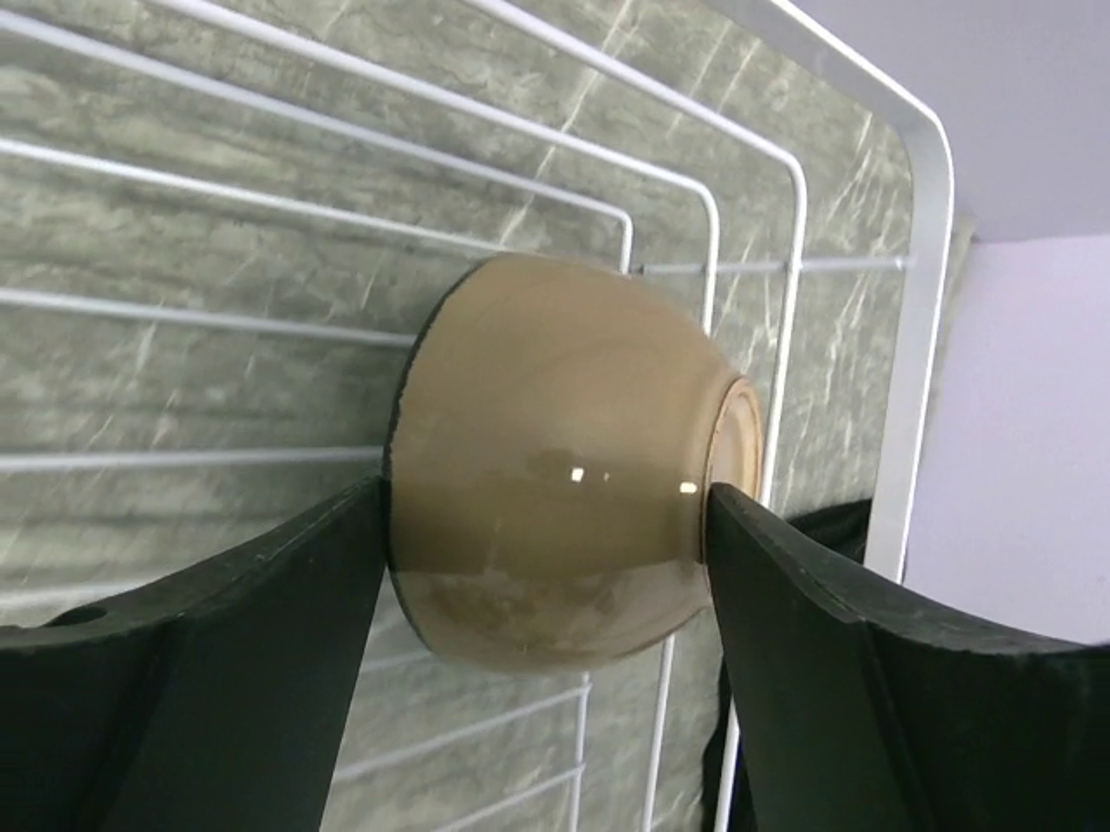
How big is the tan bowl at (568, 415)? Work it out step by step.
Physical span ~ 9.1 cm
Edge pixels: (534, 669), (607, 272)
Span in pixels = sqrt((607 - 534)**2 + (669 - 272)**2) = 404 px
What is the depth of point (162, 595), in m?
0.09
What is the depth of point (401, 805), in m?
0.23
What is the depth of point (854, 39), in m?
0.32
